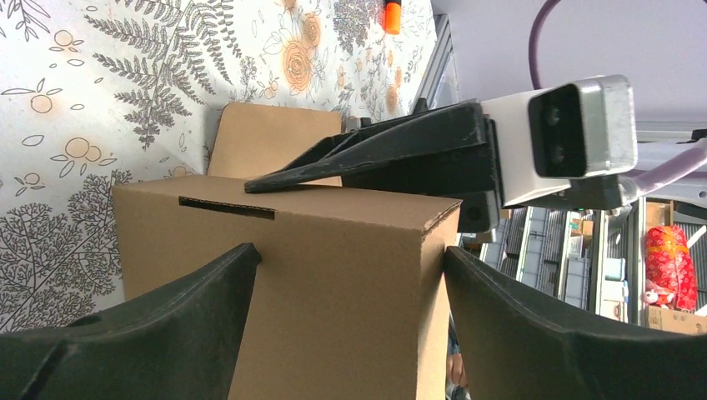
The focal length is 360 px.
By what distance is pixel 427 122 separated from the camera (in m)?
0.184

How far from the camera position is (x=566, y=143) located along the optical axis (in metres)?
0.162

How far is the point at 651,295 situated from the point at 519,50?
3554 mm

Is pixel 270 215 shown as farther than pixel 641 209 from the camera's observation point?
No

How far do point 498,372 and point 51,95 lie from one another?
0.221 meters

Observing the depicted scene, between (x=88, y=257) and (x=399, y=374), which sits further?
(x=88, y=257)

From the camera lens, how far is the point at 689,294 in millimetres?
3095

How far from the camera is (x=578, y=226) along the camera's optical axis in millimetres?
3942

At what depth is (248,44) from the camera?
0.273 metres

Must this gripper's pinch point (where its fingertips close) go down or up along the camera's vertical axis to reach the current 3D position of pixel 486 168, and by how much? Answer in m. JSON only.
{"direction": "up", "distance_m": 0.037}

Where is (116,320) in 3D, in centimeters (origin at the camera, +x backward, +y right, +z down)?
(-7.1, -4.8, 2.3)

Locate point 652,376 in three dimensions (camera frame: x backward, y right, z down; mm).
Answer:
(-48, 41, 24)

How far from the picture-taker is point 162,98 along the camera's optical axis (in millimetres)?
219

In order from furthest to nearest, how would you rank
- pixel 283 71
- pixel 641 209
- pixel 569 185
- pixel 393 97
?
pixel 641 209 > pixel 393 97 > pixel 283 71 > pixel 569 185

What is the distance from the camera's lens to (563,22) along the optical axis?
0.641 m

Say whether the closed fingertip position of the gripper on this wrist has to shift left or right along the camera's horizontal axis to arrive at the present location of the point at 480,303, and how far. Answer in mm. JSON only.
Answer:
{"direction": "right", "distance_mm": 38}

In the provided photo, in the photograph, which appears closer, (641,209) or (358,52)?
(358,52)

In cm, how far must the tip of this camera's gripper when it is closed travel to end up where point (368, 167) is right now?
5.3

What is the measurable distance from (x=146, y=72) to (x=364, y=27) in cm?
29.0

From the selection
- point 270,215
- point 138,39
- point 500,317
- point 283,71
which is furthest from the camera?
point 283,71

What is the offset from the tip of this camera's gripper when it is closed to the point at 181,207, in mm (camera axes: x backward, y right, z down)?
(-20, -80, -17)

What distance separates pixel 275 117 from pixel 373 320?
0.213 metres

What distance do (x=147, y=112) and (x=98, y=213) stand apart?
6.5cm

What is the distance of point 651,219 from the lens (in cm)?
363.1

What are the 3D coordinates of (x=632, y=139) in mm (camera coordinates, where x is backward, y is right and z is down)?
(-150, 118, -27)

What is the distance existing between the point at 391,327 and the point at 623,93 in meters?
0.135

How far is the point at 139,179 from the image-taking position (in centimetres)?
21.3
